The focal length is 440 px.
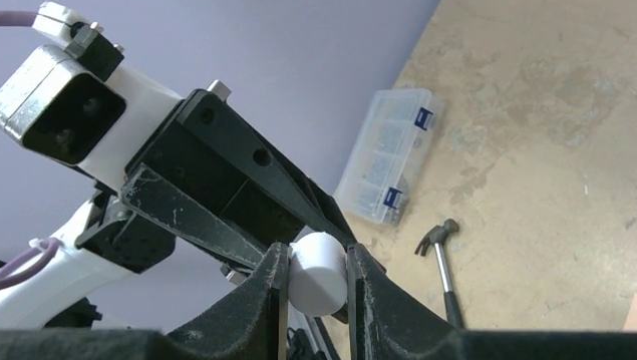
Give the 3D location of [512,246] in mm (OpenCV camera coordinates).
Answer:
(206, 70, 456)

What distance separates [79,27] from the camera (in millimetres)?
203

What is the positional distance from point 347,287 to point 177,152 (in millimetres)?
135

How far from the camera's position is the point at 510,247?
457mm

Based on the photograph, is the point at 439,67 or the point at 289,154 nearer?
the point at 439,67

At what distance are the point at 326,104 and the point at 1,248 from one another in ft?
1.993

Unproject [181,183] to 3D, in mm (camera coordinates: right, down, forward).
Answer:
(-70, 2, 222)

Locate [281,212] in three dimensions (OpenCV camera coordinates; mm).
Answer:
(-19, 17, 230)

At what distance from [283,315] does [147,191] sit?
140mm

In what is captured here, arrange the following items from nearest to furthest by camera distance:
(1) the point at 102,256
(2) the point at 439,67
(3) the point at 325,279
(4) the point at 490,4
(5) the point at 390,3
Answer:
(3) the point at 325,279 < (1) the point at 102,256 < (4) the point at 490,4 < (2) the point at 439,67 < (5) the point at 390,3

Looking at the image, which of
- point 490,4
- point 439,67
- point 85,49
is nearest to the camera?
point 85,49

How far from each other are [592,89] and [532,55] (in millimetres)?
106

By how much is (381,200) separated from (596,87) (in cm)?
28.9

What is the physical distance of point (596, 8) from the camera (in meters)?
0.470

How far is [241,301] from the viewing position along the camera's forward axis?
8.9cm

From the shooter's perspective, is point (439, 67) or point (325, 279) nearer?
point (325, 279)

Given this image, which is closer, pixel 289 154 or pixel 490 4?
pixel 490 4

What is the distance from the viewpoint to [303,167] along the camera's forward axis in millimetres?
837

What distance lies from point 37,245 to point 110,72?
10.32 inches

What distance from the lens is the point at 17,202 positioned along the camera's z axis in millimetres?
706

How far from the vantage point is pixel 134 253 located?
1.130 ft

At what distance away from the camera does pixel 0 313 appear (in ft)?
1.299

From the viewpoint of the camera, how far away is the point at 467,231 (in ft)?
1.694
